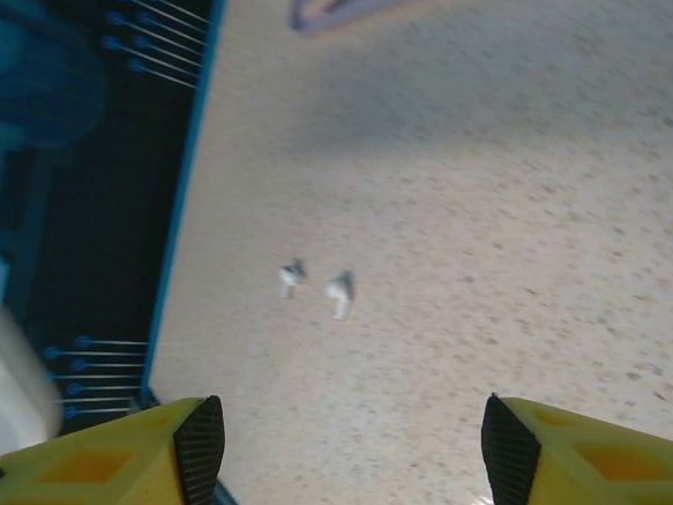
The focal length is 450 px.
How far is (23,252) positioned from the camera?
633 millimetres

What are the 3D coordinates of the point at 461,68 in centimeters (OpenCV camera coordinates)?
(8.3, -12.2, 29.7)

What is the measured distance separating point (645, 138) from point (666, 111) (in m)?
0.013

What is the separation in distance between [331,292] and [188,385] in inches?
12.16

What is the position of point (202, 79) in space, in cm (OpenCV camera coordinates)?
(-21.8, -28.3, 73.8)

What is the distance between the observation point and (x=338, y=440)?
333 mm

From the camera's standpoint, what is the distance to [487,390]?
246mm

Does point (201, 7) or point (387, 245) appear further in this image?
point (201, 7)

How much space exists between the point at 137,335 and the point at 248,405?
37.8 centimetres

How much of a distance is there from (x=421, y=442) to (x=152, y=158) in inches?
24.55

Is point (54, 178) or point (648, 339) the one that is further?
point (54, 178)

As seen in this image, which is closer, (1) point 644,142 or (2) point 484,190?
(1) point 644,142

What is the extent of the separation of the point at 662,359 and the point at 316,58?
384mm

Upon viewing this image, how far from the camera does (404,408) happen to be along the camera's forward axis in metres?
0.290

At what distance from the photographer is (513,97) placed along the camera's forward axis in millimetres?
262

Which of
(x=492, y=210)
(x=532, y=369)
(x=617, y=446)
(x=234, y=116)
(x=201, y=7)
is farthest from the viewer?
(x=201, y=7)

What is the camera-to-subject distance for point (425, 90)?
32.0 centimetres

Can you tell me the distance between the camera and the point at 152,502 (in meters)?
0.064

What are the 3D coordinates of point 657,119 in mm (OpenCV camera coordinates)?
(146, -60, 200)

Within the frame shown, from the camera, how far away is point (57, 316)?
66.5 centimetres

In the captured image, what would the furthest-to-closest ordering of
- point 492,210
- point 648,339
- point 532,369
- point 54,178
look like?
point 54,178, point 492,210, point 532,369, point 648,339

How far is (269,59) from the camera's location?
53.0cm

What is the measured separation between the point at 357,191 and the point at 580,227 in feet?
0.591
